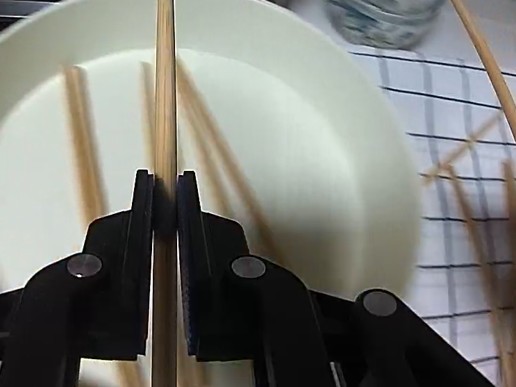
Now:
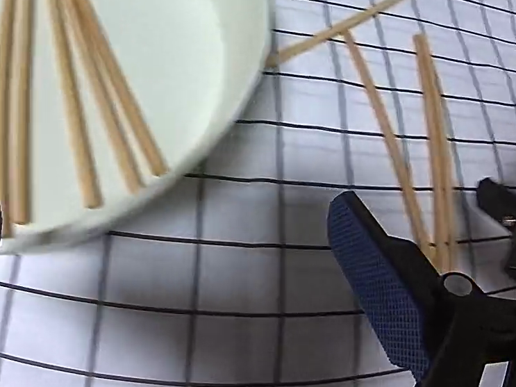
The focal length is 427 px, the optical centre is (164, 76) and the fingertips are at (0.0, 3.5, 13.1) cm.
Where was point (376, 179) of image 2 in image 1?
[472, 305]
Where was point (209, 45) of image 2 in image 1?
[349, 201]
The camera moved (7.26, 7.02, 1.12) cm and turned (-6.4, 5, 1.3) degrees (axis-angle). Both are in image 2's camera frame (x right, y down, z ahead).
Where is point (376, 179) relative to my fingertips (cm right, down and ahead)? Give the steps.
Match in image 1: (472, 305)
Lens distortion: too large to triangulate
Depth ≈ 24.3 cm
Right of the camera ≈ 13.5 cm
Down from the camera ≈ 6.6 cm
Offset = (right, down, depth) − fingertips = (13.5, 6.6, 24.3) − (0.0, 3.5, 13.1) = (13.5, 3.1, 11.2) cm
Would closing now pinch that exact spot? no
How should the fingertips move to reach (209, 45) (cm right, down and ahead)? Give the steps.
Match in image 1: (349, 201)
Lens distortion: too large to triangulate
Depth ≈ 26.5 cm
Right of the camera = (x − centre x) × depth / focal length = (209 − 164) × 26.5 / 427 = 2.8 cm
Down from the camera = (y − centre y) × depth / focal length = (45 − 76) × 26.5 / 427 = -1.9 cm
Offset = (right, down, depth) − fingertips = (2.8, -1.9, 26.5) − (0.0, 3.5, 13.1) = (2.8, -5.4, 13.4) cm
Would closing now pinch that exact spot? no
